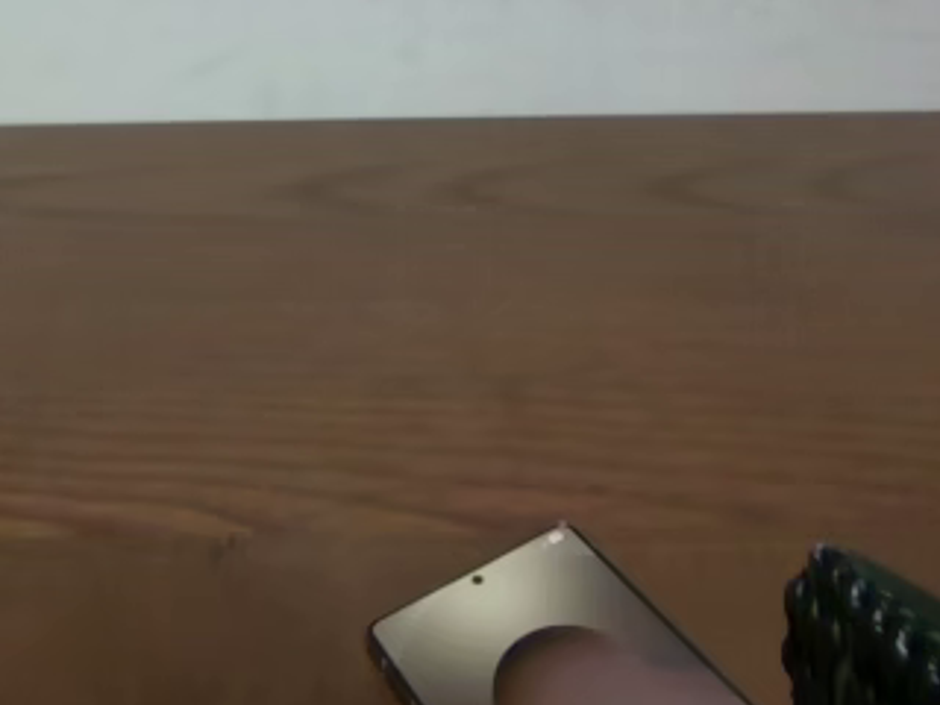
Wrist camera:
<question>Right or left: which way to slide the gripper toward the phone?</question>
<answer>right</answer>
<question>How much distance separates the camera from the phone in inches? Digits only.</question>
<answer>10.2</answer>
